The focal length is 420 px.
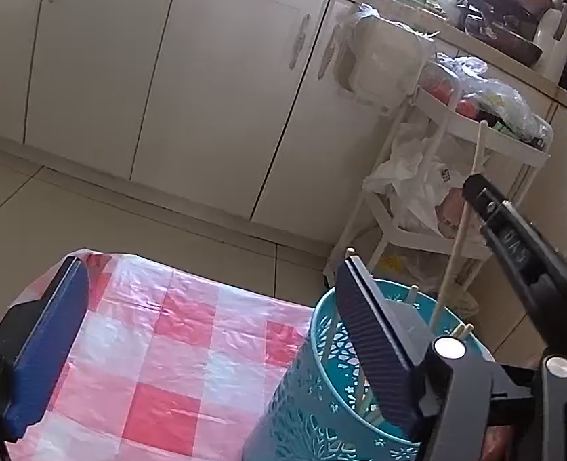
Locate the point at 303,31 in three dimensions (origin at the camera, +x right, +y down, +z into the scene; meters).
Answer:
(0.062, -0.481, 0.940)

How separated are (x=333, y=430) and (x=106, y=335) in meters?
0.23

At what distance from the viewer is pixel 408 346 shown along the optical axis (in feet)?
0.31

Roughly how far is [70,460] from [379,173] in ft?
2.75

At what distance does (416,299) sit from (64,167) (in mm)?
1178

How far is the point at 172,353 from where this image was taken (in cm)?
36.2

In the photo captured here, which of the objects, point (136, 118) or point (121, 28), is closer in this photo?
point (121, 28)

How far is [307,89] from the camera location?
1.02m

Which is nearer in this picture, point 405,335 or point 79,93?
point 405,335

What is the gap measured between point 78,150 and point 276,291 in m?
0.71

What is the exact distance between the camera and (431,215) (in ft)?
3.08

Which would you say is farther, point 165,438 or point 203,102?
point 203,102

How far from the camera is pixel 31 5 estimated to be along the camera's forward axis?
0.86 m

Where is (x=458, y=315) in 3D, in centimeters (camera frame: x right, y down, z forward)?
(51.4, 26.2, 113.3)

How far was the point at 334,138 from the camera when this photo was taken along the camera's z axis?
1095mm

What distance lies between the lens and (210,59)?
97.7 cm

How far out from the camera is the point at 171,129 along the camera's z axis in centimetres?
108.4
